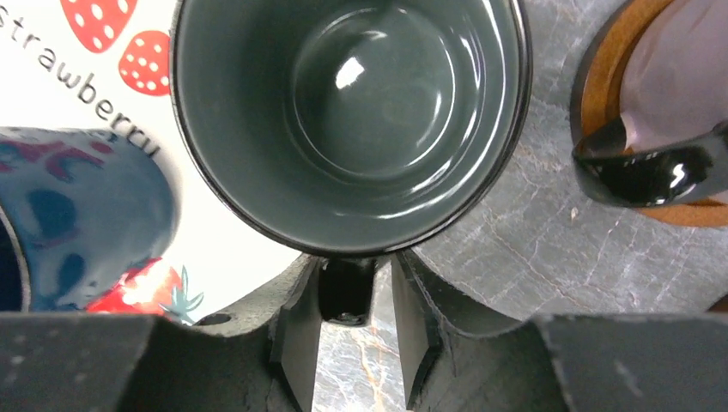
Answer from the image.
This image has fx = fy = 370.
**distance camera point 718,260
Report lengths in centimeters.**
17.5 cm

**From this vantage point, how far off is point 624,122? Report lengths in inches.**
5.6 in

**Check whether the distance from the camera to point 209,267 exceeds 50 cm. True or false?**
false

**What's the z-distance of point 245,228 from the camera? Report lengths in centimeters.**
20.1 cm

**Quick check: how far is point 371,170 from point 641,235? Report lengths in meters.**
0.134 m

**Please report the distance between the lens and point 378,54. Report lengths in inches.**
6.2 in

